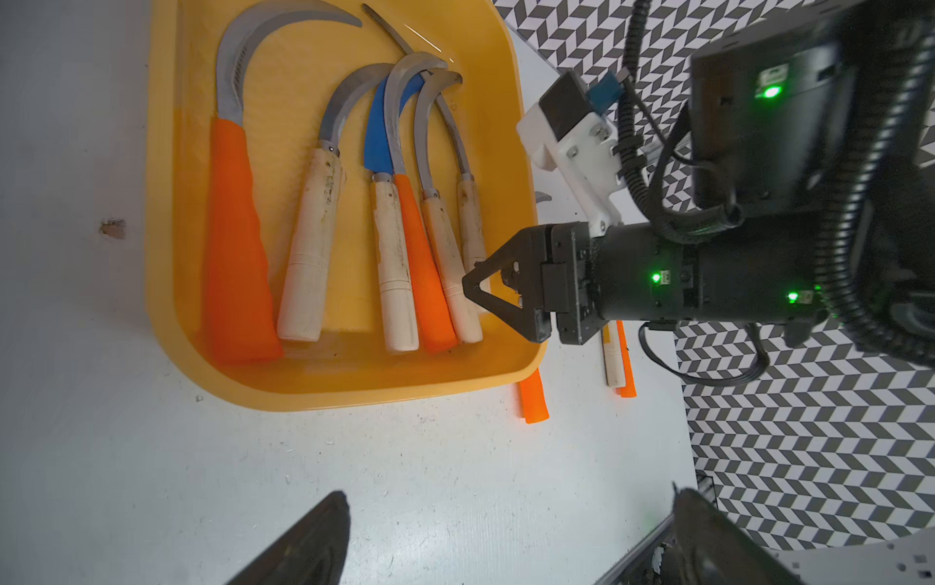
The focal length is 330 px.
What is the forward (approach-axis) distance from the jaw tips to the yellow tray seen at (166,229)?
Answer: Close to 7.0 cm.
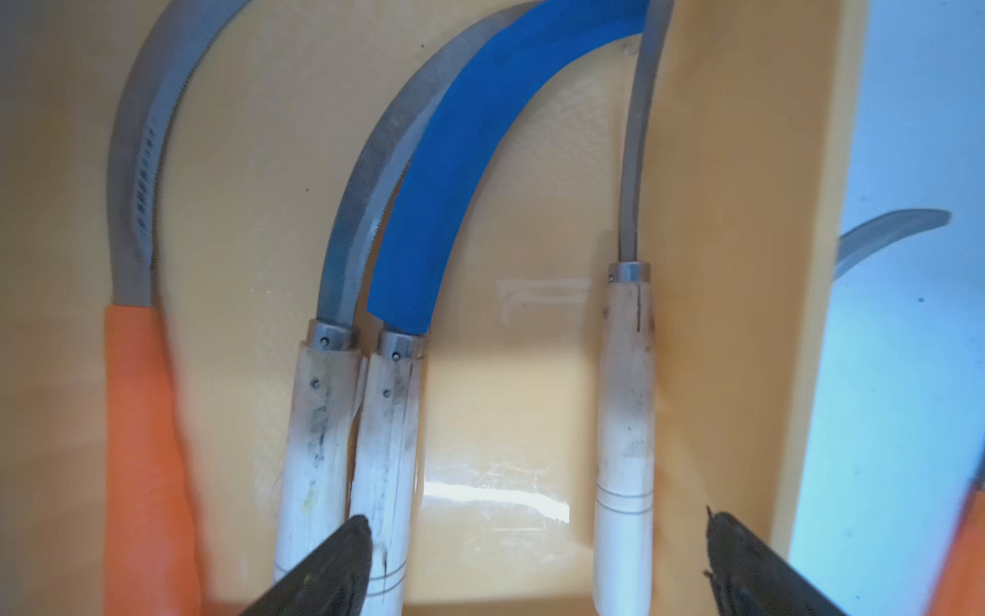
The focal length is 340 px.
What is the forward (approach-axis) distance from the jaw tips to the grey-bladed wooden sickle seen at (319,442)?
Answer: Close to 3.3 cm.
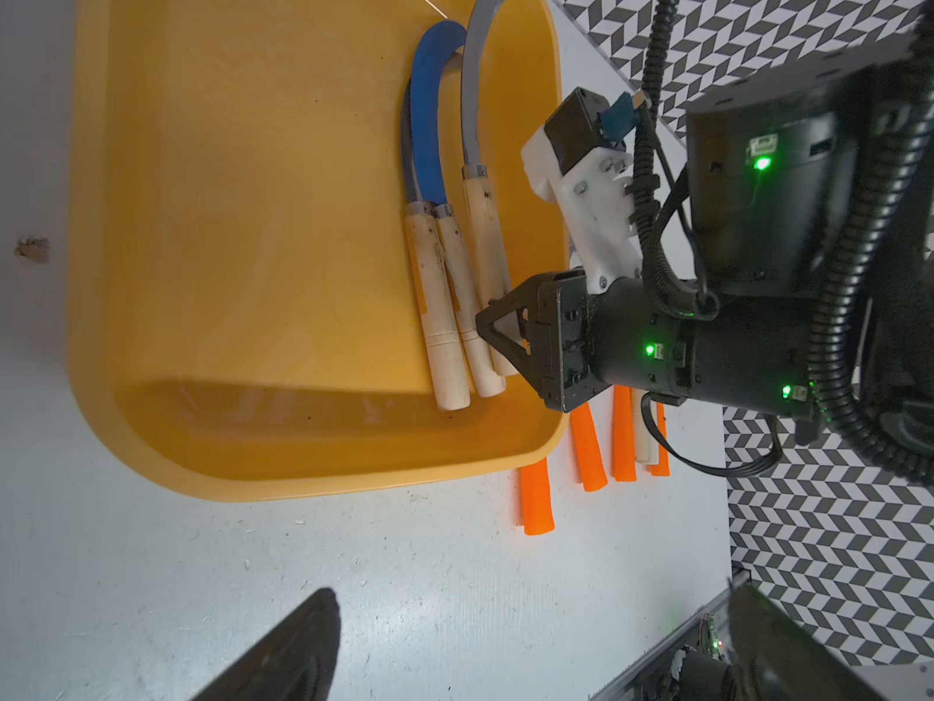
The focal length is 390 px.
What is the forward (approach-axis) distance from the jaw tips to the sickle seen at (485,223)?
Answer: Close to 23.2 cm.
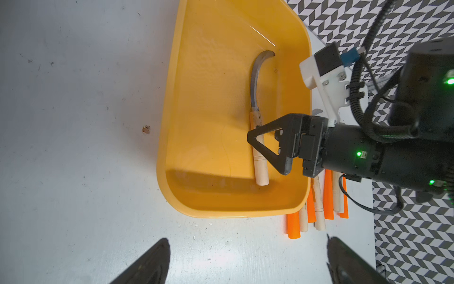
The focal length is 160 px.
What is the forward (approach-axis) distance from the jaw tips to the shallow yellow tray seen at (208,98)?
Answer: Close to 21.3 cm.
